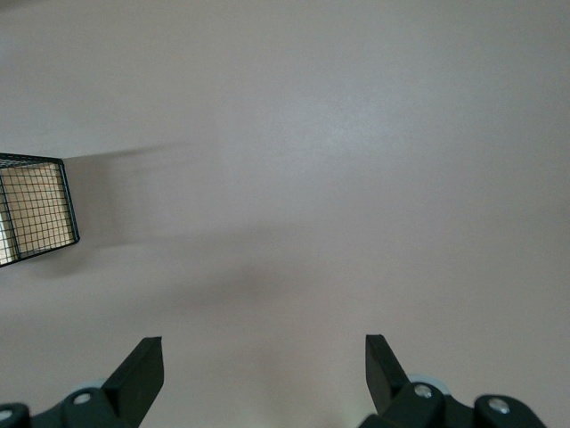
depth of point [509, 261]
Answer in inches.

Point [509, 261] sits about 25.3in away.

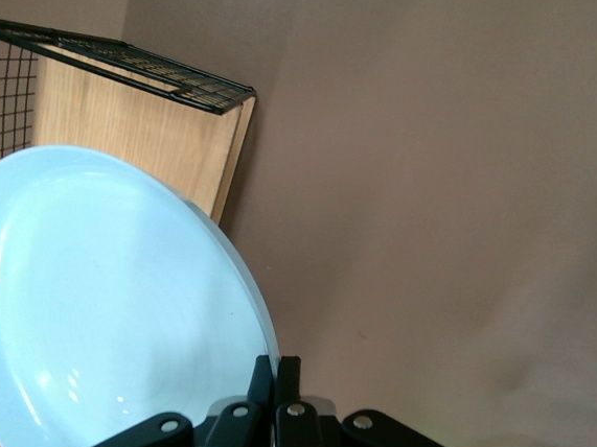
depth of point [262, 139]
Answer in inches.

Point [262, 139] sits about 19.1in away.

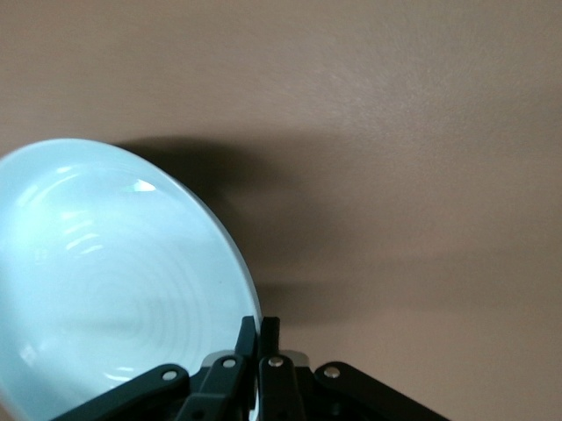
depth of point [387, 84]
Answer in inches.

Point [387, 84] sits about 6.7in away.

